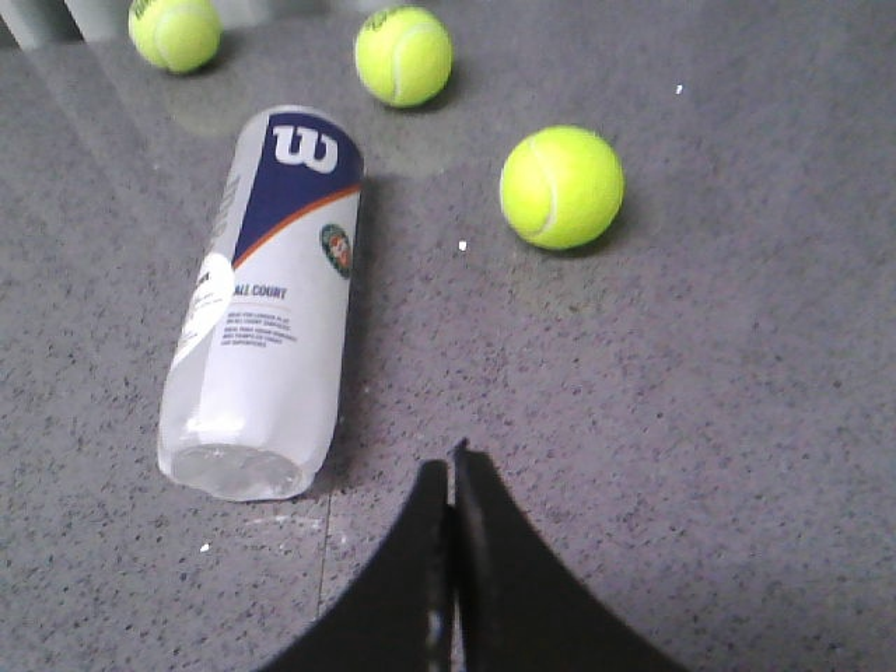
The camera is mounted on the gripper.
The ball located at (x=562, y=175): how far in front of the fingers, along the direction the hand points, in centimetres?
24.9 centimetres
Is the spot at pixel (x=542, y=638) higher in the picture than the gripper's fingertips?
no
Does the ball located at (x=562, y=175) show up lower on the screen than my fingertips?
no
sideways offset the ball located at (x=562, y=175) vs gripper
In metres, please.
0.057 metres to the right
